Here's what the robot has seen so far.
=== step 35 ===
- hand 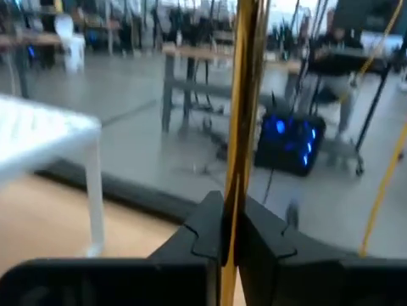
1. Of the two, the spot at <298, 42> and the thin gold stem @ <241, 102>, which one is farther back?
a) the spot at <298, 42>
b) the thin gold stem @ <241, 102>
a
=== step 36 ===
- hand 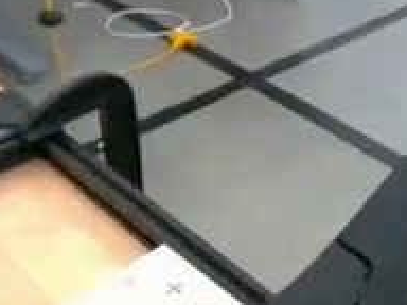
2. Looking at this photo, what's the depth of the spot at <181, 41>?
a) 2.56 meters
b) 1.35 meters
a
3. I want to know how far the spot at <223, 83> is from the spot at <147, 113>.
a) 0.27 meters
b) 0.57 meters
a
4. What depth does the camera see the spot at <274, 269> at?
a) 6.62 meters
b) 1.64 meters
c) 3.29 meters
b
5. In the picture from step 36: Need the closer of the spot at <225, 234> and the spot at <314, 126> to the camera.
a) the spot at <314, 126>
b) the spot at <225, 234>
b
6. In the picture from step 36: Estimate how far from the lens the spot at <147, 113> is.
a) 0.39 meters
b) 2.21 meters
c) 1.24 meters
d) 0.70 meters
b
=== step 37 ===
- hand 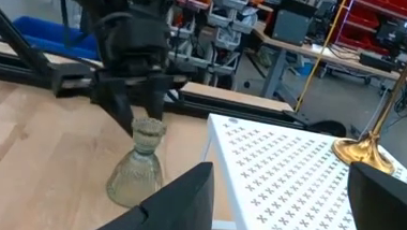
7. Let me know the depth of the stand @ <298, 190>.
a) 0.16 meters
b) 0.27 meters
b
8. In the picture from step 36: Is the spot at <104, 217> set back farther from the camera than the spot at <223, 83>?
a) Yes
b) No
b
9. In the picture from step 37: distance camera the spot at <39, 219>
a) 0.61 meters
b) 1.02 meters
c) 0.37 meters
c
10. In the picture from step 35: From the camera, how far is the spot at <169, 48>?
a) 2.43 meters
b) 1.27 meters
a
